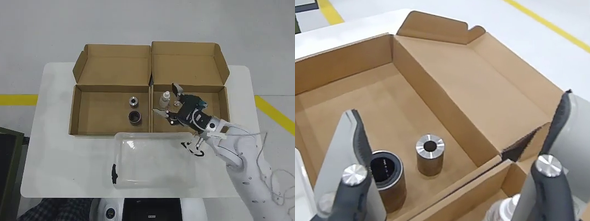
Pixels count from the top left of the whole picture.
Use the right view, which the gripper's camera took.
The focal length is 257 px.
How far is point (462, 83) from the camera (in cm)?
43.5
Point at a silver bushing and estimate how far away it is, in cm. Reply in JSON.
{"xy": [430, 154], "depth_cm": 33.7}
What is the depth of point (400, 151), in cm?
39.3
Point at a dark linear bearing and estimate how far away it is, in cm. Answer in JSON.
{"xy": [388, 179], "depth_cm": 28.8}
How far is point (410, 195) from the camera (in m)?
0.349
